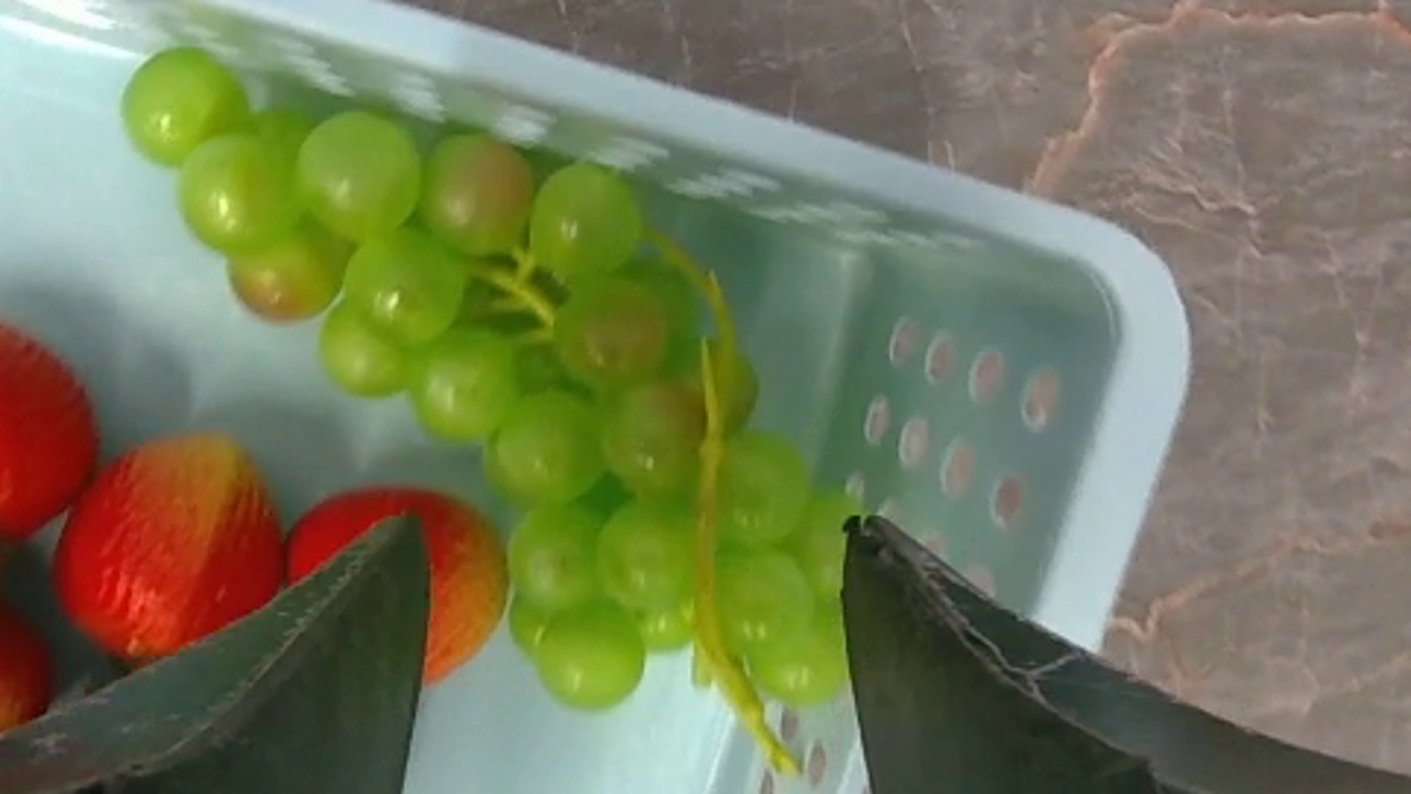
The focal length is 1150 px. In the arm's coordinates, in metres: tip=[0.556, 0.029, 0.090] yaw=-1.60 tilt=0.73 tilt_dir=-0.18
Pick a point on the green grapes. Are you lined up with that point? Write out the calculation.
Green grapes: at (560, 397)
Spot straight below the gripper: (605, 472)
Error right in the picture ≈ -0.006 m
Error up in the picture ≈ 0.011 m
Picture right, in the arm's axes = (cos(yaw), sin(yaw)) = (cos(-1.60), sin(-1.60)) = (-0.029, -1.000)
Picture up, in the arm's axes = (-sin(yaw), cos(yaw)) = (1.000, -0.029)
Move = error right × picture right + error up × picture up = -0.006 × (-0.029, -1.000) + 0.011 × (1.000, -0.029) = (0.011, 0.006) m
Goal = tip + move = (0.556, 0.029) + (0.011, 0.006) = (0.567, 0.035) m
Distance to move = √(0.011² + 0.006²) = 0.013 m
Lined up (within 0.02 m)? 0.013 < 0.02, so yes
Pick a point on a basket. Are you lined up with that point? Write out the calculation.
Basket: at (1093, 297)
Spot straight below the gripper: (605, 472)
Error right in the picture ≈ 0.058 m
Error up in the picture ≈ 0.031 m
Picture right, in the arm's axes = (cos(yaw), sin(yaw)) = (cos(-1.60), sin(-1.60)) = (-0.029, -1.000)
Picture up, in the arm's axes = (-sin(yaw), cos(yaw)) = (1.000, -0.029)
Move = error right × picture right + error up × picture up = 0.058 × (-0.029, -1.000) + 0.031 × (1.000, -0.029) = (0.029, -0.059) m
Goal = tip + move = (0.556, 0.029) + (0.029, -0.059) = (0.585, -0.030) m
Distance to move = √(0.029² + (-0.059)²) = 0.066 m
Lined up (within 0.02 m)? 0.066 ≥ 0.02, so no
